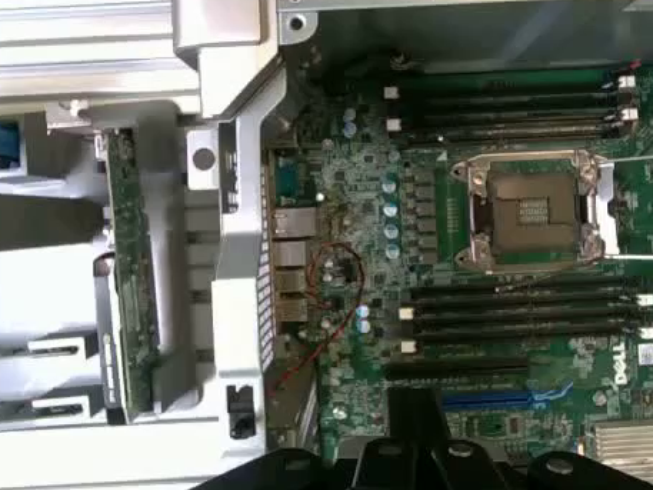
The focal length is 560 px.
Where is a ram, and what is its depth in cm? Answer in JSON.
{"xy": [132, 272], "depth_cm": 32.0}
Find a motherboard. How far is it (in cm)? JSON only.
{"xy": [382, 200], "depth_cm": 36.2}
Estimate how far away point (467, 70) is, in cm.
36.4
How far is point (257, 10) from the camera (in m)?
0.213
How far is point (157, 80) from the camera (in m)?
0.386
